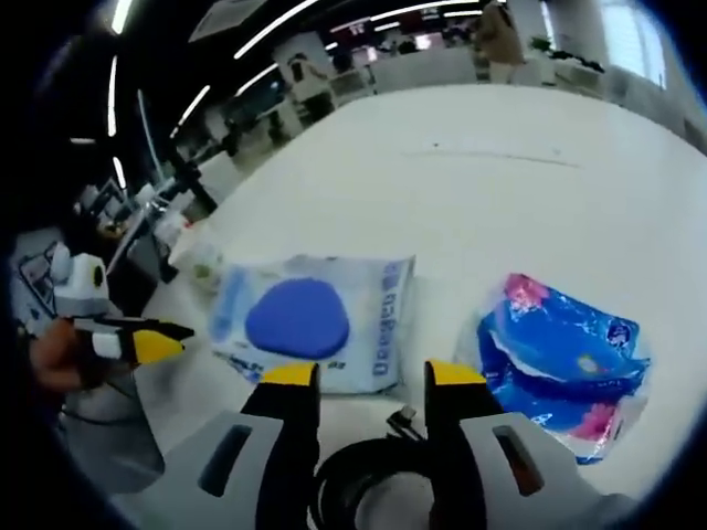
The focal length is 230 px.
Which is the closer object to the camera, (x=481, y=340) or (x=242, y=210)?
(x=481, y=340)

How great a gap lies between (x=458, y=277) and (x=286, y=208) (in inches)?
11.01

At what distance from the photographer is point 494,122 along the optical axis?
33.5 centimetres

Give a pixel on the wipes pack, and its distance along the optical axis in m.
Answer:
(309, 320), 0.179 m

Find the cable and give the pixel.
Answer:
(365, 497)

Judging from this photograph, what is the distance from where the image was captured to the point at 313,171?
41.0 cm

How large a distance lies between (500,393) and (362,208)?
236 millimetres

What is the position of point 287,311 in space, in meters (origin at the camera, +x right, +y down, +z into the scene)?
(-0.065, 0.045, 0.193)

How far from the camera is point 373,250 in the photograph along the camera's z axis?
224 mm

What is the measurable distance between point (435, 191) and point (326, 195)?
0.510ft

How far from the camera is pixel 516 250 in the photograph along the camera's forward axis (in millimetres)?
167

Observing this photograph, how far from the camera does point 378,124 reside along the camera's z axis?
1.603ft

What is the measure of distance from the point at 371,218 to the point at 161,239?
296 millimetres

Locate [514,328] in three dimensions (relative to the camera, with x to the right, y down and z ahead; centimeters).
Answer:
(9.7, 4.4, 12.4)

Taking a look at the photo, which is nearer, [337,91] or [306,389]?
[306,389]

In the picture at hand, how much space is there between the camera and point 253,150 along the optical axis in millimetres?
3949

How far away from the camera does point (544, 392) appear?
0.284ft

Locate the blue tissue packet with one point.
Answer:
(569,360)

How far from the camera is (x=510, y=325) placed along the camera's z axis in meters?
0.126

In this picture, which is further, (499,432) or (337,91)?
(337,91)
